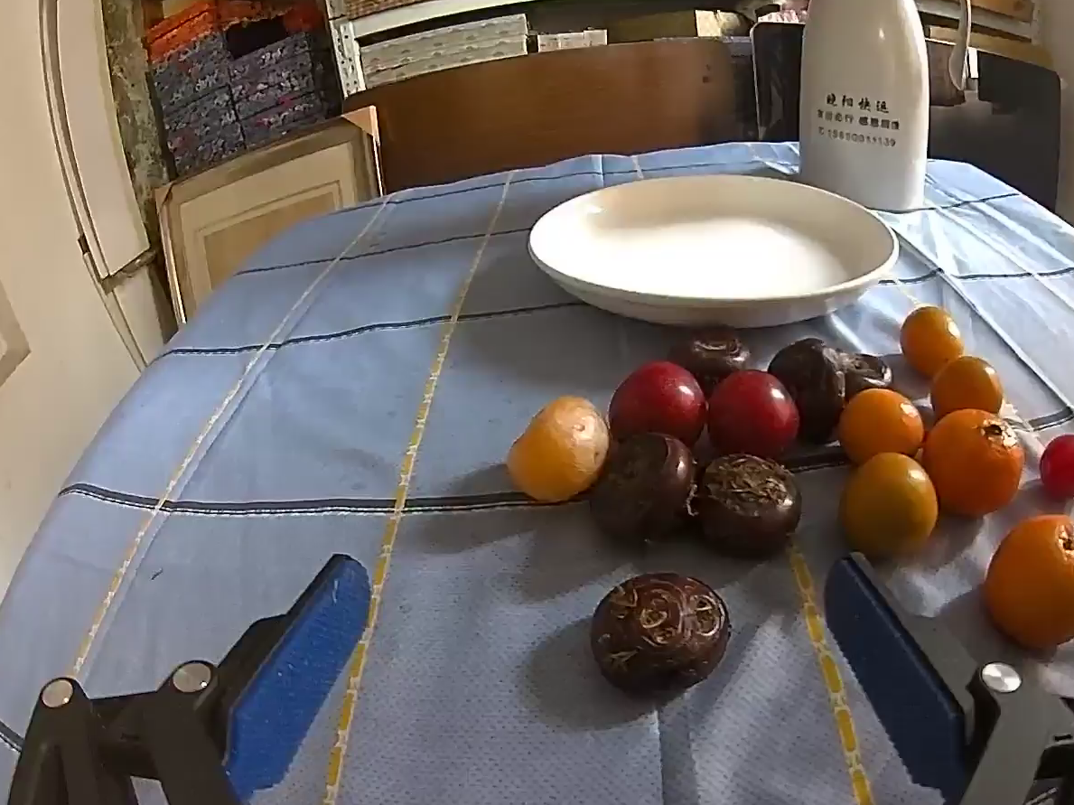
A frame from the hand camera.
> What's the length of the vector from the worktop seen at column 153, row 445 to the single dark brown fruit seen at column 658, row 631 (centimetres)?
roughly 34 cm
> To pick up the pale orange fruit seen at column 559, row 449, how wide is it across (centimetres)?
The pale orange fruit seen at column 559, row 449: about 3 cm.
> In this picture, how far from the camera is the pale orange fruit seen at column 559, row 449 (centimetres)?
Estimated at 20 cm.
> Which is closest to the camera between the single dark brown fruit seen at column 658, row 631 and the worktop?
The single dark brown fruit is the nearer one.
